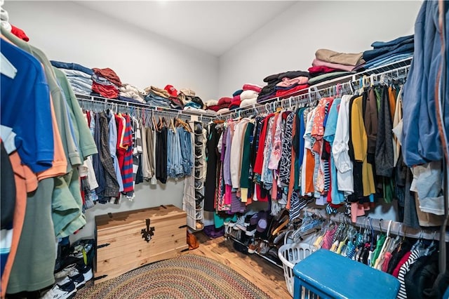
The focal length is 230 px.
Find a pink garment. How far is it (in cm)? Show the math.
Pixel: (276, 143)
Edge pixels: (273, 184), (278, 113)
Size in the image = √((278 − 273)² + (184 − 113)²) = 71 px
Real size ≈ 64.9 cm
Depth = focal length × real size ÷ size in the image = 230 × 64.9 ÷ 71 = 210.2 cm
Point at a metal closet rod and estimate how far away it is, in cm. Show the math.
Pixel: (327, 89)
Edge pixels: (219, 117), (408, 65)
Size in the image = √((408 − 219)² + (117 − 65)²) = 196 px
Real size ≈ 165.7 cm
Depth = focal length × real size ÷ size in the image = 230 × 165.7 ÷ 196 = 194.4 cm
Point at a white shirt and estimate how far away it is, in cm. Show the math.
Pixel: (343, 148)
Edge pixels: (342, 96), (345, 194)
Size in the image = √((345 − 342)² + (194 − 96)²) = 98 px
Real size ≈ 71.3 cm
Depth = focal length × real size ÷ size in the image = 230 × 71.3 ÷ 98 = 167.3 cm
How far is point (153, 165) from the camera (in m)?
2.69
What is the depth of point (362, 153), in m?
1.63
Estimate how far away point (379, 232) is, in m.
1.84
